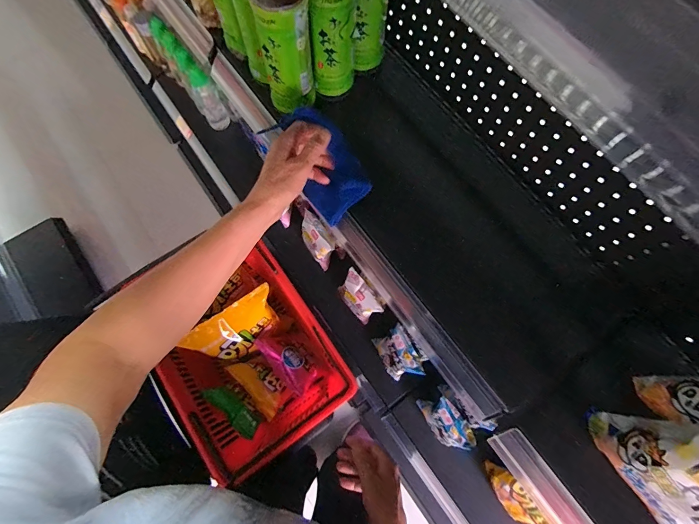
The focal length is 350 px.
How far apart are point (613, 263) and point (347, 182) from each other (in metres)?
0.375

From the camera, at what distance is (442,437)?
87.6cm

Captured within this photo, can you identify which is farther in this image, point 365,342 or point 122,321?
point 365,342

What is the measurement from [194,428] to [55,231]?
1279 mm

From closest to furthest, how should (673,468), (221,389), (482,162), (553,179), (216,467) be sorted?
(673,468)
(553,179)
(482,162)
(216,467)
(221,389)

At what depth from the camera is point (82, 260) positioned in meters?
1.605

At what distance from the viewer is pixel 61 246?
4.959ft

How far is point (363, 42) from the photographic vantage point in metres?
0.503

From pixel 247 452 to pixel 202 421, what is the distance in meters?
0.118

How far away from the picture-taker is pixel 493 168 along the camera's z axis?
534 millimetres

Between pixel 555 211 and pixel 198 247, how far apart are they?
1.579 ft

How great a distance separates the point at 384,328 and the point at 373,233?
1.547 feet

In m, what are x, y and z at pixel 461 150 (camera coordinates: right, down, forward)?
(0.178, -0.178, 0.553)

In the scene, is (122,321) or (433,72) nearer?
(122,321)

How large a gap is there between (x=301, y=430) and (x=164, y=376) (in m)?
0.313

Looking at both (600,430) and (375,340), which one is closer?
(600,430)

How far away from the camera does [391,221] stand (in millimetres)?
628

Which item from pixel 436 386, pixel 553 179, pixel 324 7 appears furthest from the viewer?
pixel 436 386

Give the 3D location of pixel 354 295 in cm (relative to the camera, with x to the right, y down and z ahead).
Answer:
(1.5, 9.1, 93.2)

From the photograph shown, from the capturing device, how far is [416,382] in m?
0.959

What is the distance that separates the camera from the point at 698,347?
432mm

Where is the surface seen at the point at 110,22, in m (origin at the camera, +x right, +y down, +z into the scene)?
(-0.948, -0.949, 1.377)

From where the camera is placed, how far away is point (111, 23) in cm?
137.3
